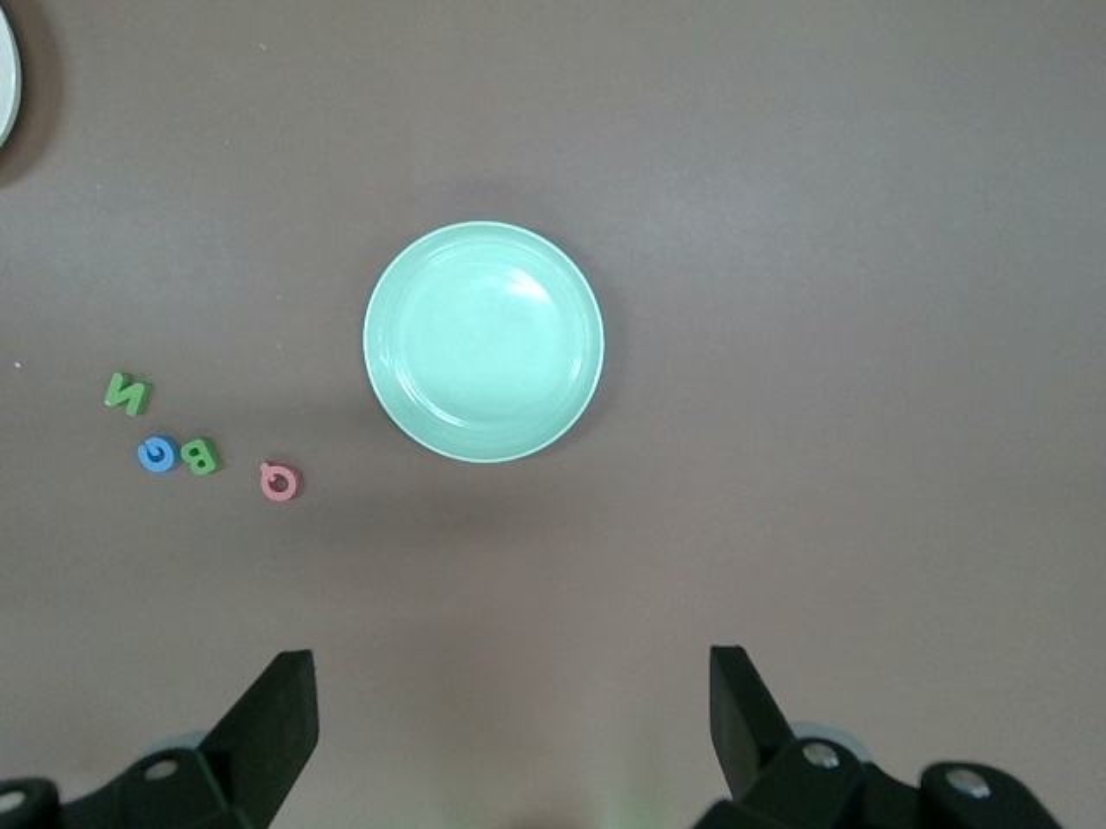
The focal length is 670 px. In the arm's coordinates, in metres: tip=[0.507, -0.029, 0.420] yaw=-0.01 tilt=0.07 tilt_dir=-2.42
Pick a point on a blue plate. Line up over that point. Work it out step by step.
Blue plate: at (481, 320)
Spot straight below the gripper: (562, 410)
Error right in the picture ≈ -0.069 m
Error up in the picture ≈ 0.076 m
Picture right, in the arm's axes = (cos(yaw), sin(yaw)) = (cos(-0.01), sin(-0.01)) = (1.000, -0.010)
Picture up, in the arm's axes = (-sin(yaw), cos(yaw)) = (0.010, 1.000)
Move = error right × picture right + error up × picture up = -0.069 × (1.000, -0.010) + 0.076 × (0.010, 1.000) = (-0.068, 0.077) m
Goal = tip + move = (0.507, -0.029) + (-0.068, 0.077) = (0.439, 0.048) m
Length of the move = √((-0.068)² + 0.077²) = 0.103 m
Lined up before moving (within 0.02 m)? 0.103 ≥ 0.02, so no
